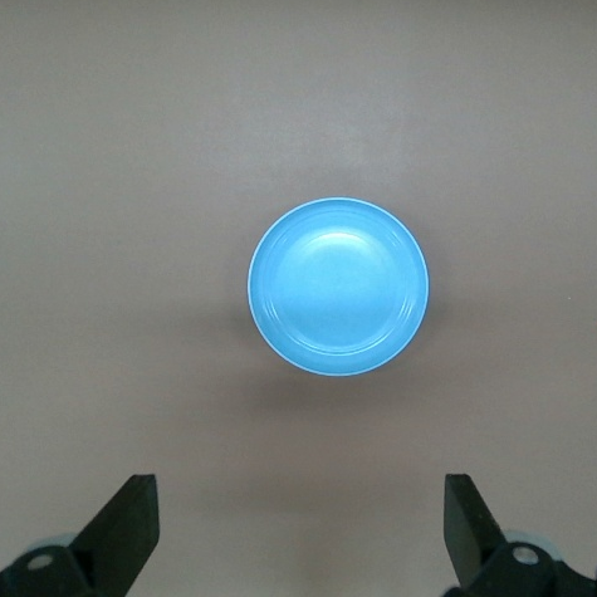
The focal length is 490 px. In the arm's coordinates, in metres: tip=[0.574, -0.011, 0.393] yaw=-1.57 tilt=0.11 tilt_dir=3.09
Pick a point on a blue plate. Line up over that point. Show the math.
Blue plate: at (338, 285)
Going straight down, the gripper lands at: (326, 286)
Error right in the image ~ 0.014 m
Error up in the image ~ 0.000 m
Image right, in the arm's axes = (cos(yaw), sin(yaw)) = (cos(-1.57), sin(-1.57)) = (0.001, -1.000)
Image up, in the arm's axes = (-sin(yaw), cos(yaw)) = (1.000, 0.001)
Move = error right * image right + error up * image up = 0.014 * (0.001, -1.000) + 0.000 * (1.000, 0.001) = (0.000, -0.014) m
New position = tip + move = (0.574, -0.011) + (0.000, -0.014) = (0.574, -0.025) m
Distance to move = sqrt(0.000**2 + (-0.014)**2) = 0.014 m
Already lined up (within 0.02 m)? 0.014 < 0.02, so yes
